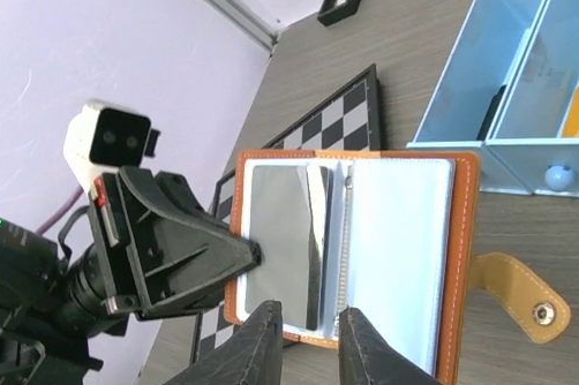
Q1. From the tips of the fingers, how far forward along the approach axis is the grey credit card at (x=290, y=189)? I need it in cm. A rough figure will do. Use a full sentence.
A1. Along the gripper's pointing direction, the grey credit card at (x=290, y=189) lies ahead of the fingertips by 12 cm.

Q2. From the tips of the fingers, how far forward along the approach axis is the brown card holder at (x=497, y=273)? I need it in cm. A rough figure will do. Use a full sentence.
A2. Along the gripper's pointing direction, the brown card holder at (x=497, y=273) lies ahead of the fingertips by 6 cm.

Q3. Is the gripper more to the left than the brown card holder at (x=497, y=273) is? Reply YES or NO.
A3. YES

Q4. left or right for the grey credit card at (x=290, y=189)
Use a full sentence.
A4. To bring the tool in line with the grey credit card at (x=290, y=189), nudge it left.

